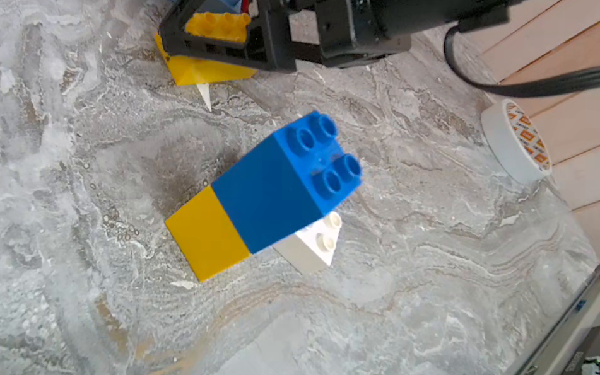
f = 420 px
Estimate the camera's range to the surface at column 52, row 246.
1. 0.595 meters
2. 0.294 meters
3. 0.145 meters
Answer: 3
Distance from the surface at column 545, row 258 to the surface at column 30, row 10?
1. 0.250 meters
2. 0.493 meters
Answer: 2
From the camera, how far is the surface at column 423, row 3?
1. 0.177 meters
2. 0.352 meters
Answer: 1
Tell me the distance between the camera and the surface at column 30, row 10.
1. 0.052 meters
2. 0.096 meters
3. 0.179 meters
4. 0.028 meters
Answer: 3
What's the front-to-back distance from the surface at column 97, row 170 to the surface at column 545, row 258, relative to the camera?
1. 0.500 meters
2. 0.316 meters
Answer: 2
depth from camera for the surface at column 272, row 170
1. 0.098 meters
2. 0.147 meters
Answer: 2
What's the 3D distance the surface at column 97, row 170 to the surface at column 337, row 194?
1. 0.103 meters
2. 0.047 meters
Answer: 1
